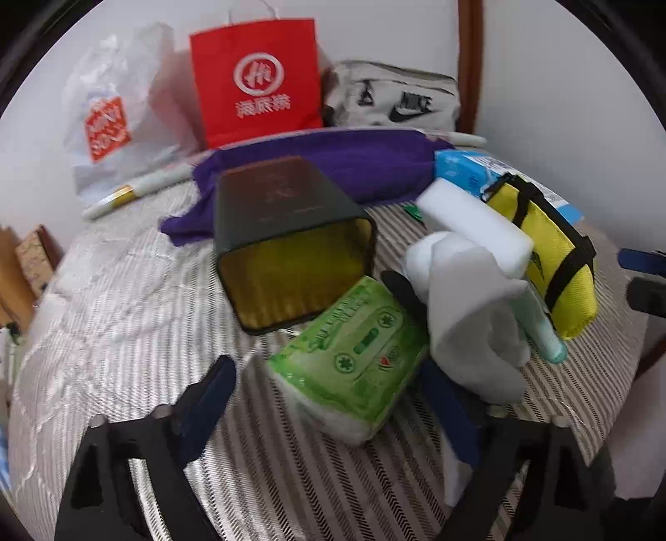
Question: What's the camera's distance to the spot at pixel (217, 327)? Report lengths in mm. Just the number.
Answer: 149

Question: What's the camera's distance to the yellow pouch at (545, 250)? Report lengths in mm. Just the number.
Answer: 104

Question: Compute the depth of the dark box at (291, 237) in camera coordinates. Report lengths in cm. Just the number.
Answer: 11.0

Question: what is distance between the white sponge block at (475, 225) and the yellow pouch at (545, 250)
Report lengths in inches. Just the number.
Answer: 1.8

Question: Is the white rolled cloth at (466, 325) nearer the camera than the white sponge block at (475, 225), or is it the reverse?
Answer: white rolled cloth

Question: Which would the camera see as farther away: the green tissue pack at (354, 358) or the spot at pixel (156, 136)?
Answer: spot at pixel (156, 136)

